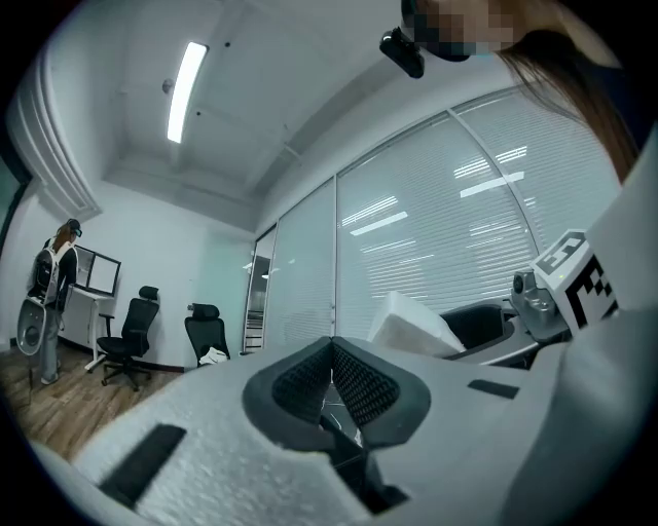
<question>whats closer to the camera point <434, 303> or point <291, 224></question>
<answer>point <434, 303></answer>
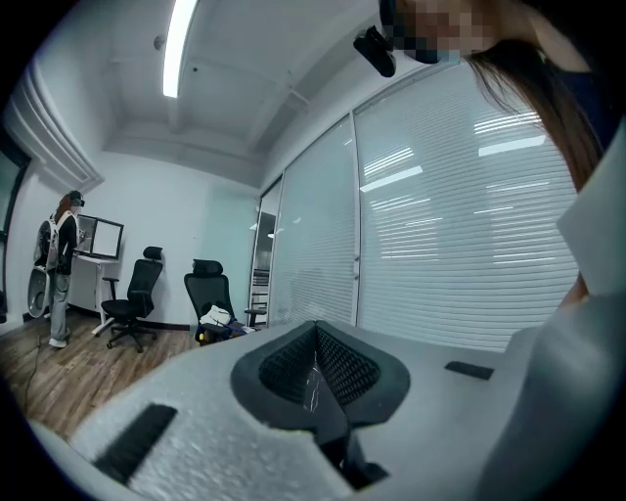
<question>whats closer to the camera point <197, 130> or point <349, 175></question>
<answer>point <349, 175></answer>
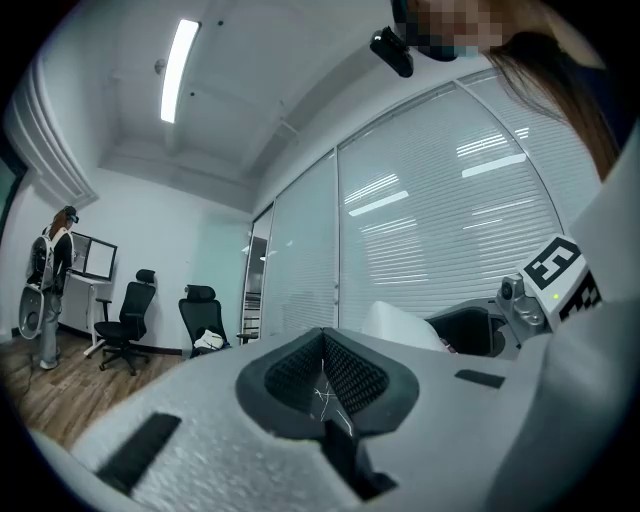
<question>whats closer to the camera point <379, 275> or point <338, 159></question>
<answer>point <379, 275></answer>
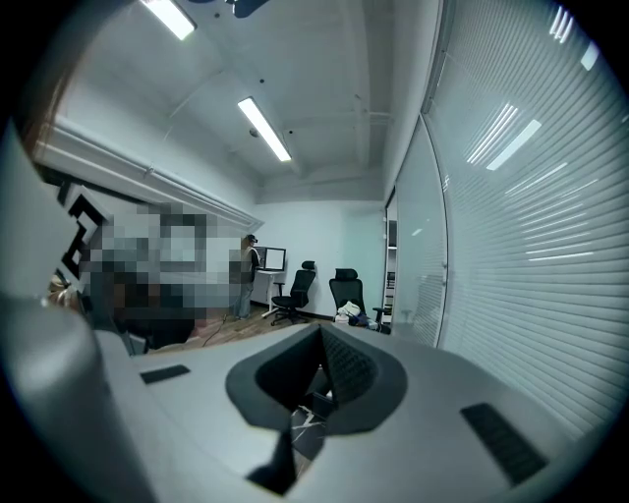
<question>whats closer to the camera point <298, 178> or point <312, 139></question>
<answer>point <312, 139></answer>
